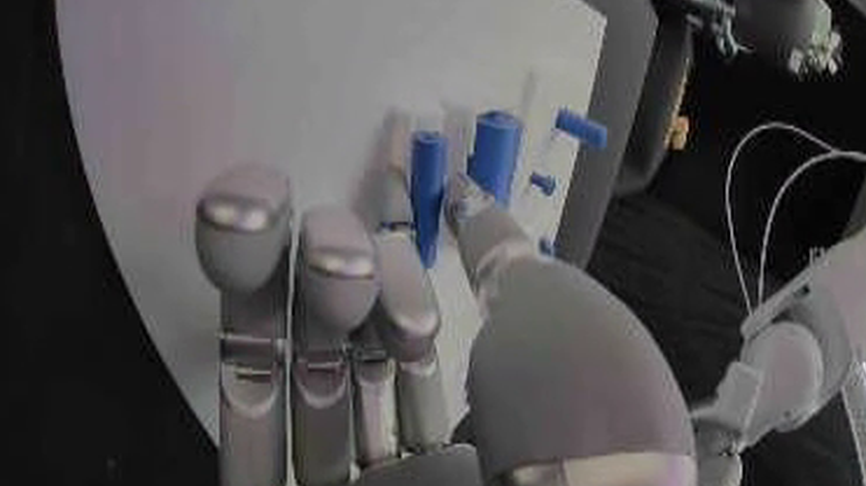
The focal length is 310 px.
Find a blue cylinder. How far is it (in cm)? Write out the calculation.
Location: (493, 157)
Endpoints: (473, 152), (517, 160)
Apparent span = sqrt((517 - 473)^2 + (160 - 152)^2) = 45 px
Real span: about 2.2 cm
Distance from the camera = focal length * real span / apparent span = 310 * 2.2 / 45 = 15.2 cm
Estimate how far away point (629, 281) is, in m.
1.574
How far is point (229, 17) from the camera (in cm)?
6.4
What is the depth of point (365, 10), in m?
0.095
